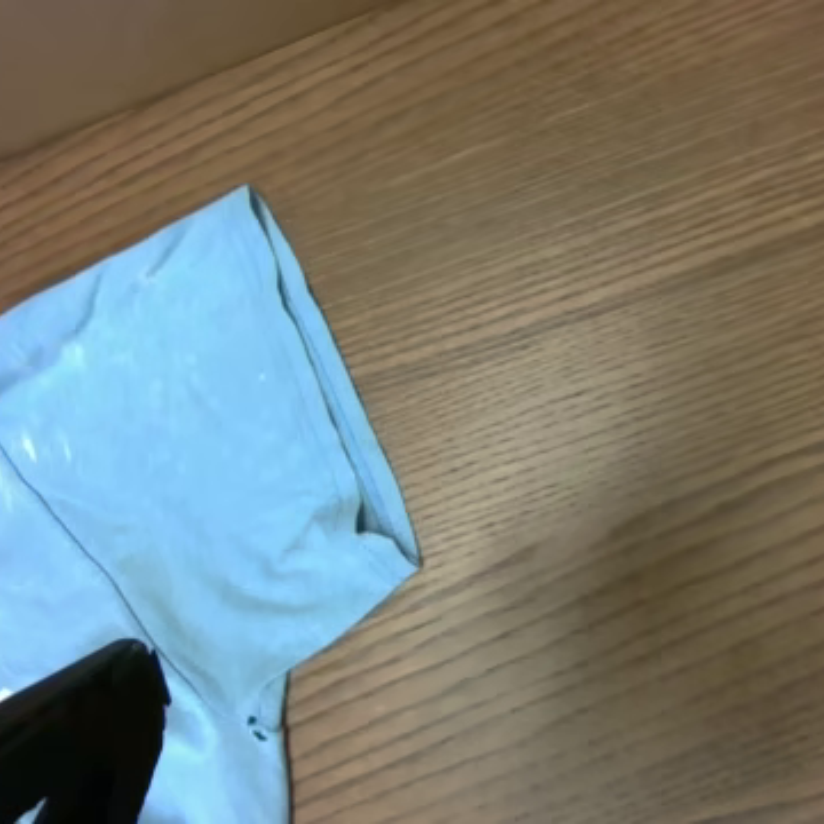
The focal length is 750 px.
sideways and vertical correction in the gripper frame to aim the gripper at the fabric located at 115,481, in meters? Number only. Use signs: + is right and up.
-0.176, -0.095
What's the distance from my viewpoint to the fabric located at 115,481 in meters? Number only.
0.328
